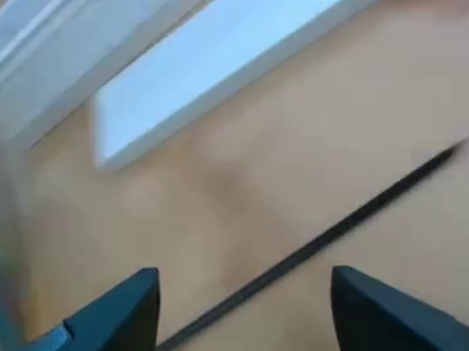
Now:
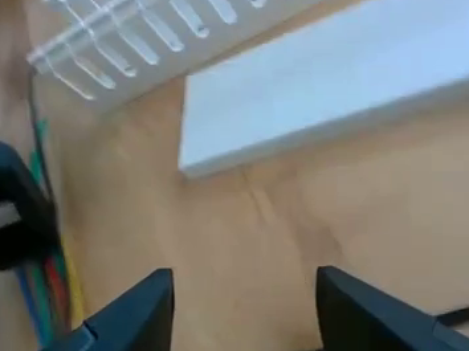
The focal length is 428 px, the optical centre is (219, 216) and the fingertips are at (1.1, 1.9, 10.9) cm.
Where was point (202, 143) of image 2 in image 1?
[120, 134]
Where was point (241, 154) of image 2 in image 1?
[155, 132]
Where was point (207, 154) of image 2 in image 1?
[125, 141]
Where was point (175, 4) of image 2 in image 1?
[69, 35]
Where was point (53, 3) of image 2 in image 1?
out of view
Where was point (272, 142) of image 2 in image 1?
[182, 112]
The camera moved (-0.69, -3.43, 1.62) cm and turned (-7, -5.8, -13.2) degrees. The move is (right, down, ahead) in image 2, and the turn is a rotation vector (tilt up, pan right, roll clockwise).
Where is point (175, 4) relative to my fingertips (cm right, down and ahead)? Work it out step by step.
In image 1: (69, 35)
Lens distortion: small
With the camera's turn undone = (69, 35) rotated by (7, 5.8, 13.2) degrees = (160, -51)
Shift in y = -51 - 4 = -55 px
Pixels from centre = -51 - 216 = -267 px
Depth = (focal length * move down - pixels from centre * move ahead) / shift = (428 * (-3.43) - (-267) * 1.62) / (-55) = (-1468.04 - (-432.54)) / (-55) = -1035.5 / (-55) = 18.8 cm
Right of the camera = (x - centre x) * depth / focal length = (175 - 219) * 18.8 / 428 = -1.9 cm
Down from the camera = (y - centre y) * depth / focal length = (4 - 216) * 18.8 / 428 = -9.3 cm
Offset = (right, down, depth) - fingertips = (-1.9, -9.3, 18.8) - (1.1, 1.9, 10.9) = (-3.0, -11.2, 7.9) cm
If I closed now, would that point be between the fingertips? no
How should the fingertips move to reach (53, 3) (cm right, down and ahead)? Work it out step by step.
In image 1: out of view, so can't triangulate
Depth: about 22.8 cm
Right of the camera: about -9.0 cm
Down from the camera: about -11.5 cm
Offset = (right, down, depth) - fingertips = (-9.0, -11.5, 22.8) - (1.1, 1.9, 10.9) = (-10.1, -13.4, 11.9) cm
If I closed now, would that point be between the fingertips? no
